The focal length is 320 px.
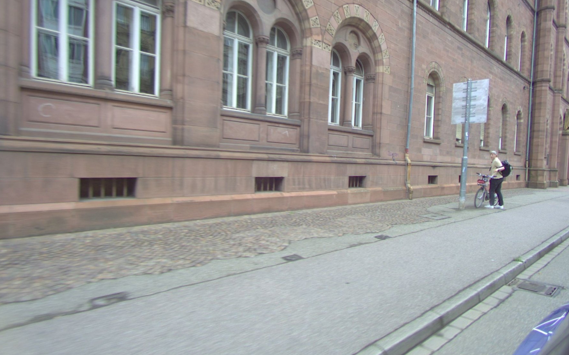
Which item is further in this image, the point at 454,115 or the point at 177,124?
the point at 454,115

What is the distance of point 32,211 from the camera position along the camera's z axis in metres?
4.81

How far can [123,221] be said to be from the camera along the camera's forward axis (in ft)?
18.5

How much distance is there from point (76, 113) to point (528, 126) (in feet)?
88.3

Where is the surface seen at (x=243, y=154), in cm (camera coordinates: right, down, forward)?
(-92, -51, 722)

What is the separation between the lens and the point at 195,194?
6578 mm

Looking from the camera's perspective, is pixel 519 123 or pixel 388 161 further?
pixel 519 123

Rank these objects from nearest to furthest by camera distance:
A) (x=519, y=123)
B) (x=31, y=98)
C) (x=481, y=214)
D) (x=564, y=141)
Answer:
(x=31, y=98) < (x=481, y=214) < (x=519, y=123) < (x=564, y=141)

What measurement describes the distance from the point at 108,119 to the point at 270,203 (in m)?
3.81

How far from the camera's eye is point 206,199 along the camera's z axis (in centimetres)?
662

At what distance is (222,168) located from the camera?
6900 millimetres

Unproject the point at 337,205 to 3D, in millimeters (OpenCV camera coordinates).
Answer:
(1529, 770, 9239)

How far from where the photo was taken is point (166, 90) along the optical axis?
647 cm

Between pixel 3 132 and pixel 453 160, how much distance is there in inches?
609

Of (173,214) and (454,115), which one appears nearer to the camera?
(173,214)

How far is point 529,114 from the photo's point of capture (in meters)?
22.3

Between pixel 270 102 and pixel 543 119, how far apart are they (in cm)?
2261

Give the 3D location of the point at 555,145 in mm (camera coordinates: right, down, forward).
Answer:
(21071, -2401, 24613)

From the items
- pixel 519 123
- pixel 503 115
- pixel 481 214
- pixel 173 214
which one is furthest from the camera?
pixel 519 123

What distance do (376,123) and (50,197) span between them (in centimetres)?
923

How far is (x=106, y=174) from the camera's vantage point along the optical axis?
5.49m

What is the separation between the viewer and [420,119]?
41.1 feet

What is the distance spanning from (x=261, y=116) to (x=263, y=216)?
2.42 meters
